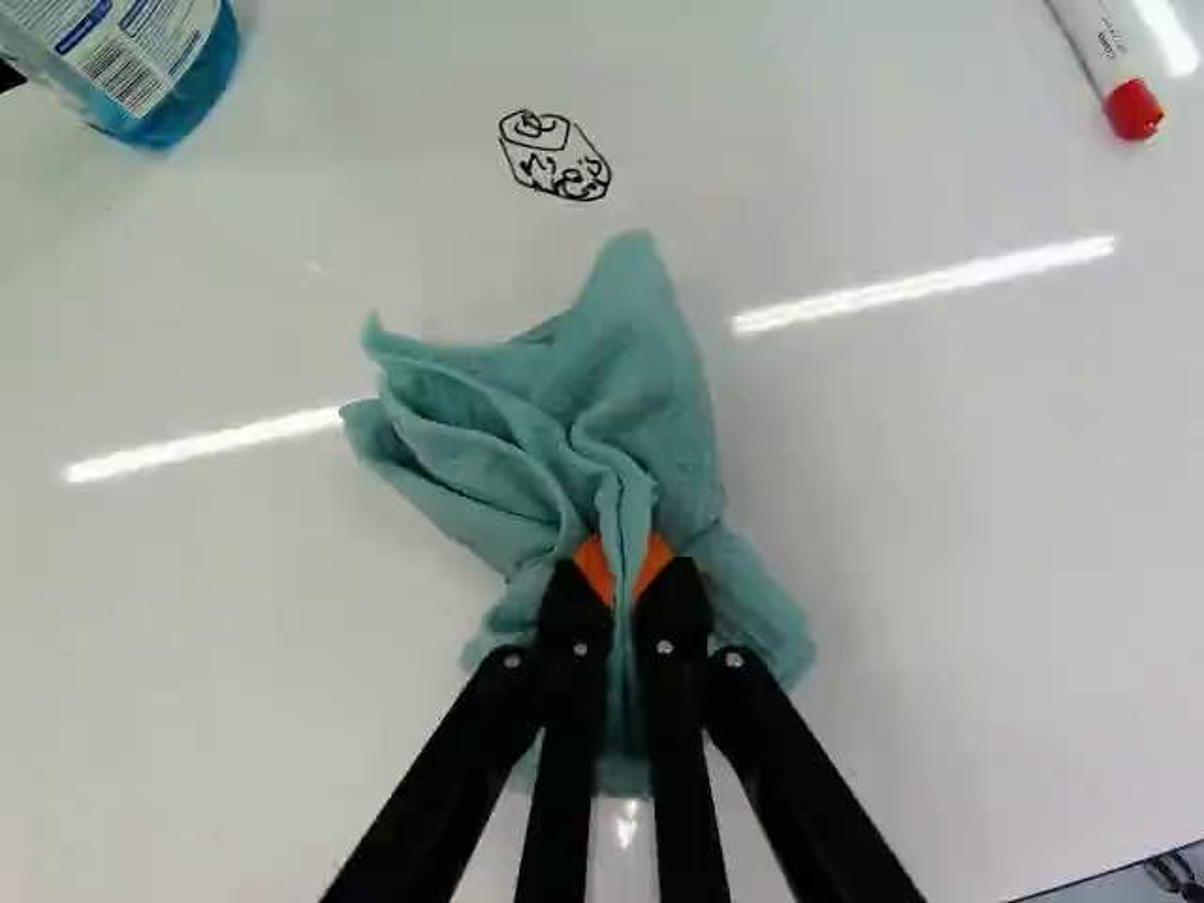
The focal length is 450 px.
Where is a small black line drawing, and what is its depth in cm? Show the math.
Pixel: (555, 157)
Endpoints: (500, 143), (610, 168)
Apparent size = sqrt((610 - 500)**2 + (168 - 143)**2) = 113 px
Actual size ~ 6.6 cm
Depth = focal length * actual size / apparent size = 450 * 6.6 / 113 = 26.3 cm
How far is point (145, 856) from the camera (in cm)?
20.6
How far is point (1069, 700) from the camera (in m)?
0.192
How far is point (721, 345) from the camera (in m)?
0.227
